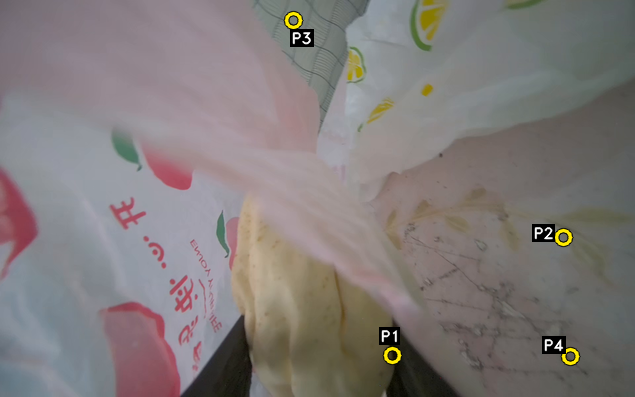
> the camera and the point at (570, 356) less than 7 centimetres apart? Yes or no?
no
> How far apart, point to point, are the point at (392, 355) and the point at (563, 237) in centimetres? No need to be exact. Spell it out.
seventeen centimetres
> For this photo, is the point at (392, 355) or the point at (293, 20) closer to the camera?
the point at (392, 355)
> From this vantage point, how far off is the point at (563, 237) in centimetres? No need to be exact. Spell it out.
sixteen centimetres
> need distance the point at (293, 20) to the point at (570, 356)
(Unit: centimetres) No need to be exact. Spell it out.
sixty-four centimetres
